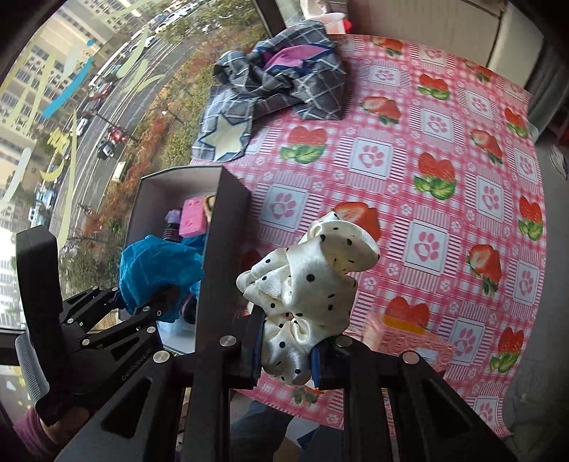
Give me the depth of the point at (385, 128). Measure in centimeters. 33.2 cm
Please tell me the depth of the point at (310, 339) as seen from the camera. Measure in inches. 3.2 in
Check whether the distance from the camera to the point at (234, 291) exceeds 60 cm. no
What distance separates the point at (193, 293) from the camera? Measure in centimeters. 32.1 cm
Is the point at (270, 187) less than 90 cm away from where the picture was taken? yes
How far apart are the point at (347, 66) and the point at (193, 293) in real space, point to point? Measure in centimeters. 58.0 cm
